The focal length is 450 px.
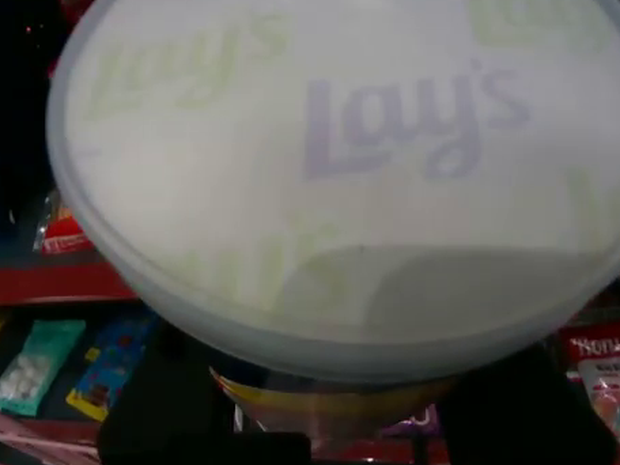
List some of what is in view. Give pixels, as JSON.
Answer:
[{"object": "dark blue chip can", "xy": [363, 181]}]

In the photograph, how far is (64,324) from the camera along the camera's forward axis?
915 mm

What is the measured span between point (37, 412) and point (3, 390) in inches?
3.26

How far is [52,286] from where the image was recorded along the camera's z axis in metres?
0.459

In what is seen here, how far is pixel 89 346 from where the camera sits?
88.9 centimetres

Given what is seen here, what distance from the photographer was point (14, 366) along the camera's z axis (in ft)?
2.779

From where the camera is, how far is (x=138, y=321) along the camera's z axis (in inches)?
35.14

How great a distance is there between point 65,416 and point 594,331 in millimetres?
909

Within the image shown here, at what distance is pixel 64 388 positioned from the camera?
0.836 metres

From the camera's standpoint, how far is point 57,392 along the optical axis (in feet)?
2.723

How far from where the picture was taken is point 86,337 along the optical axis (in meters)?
0.901

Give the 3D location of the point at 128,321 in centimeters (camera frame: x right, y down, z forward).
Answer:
(-37.3, 18.4, 89.7)

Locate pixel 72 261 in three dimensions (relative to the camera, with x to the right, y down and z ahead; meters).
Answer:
(-0.248, 0.031, 0.454)
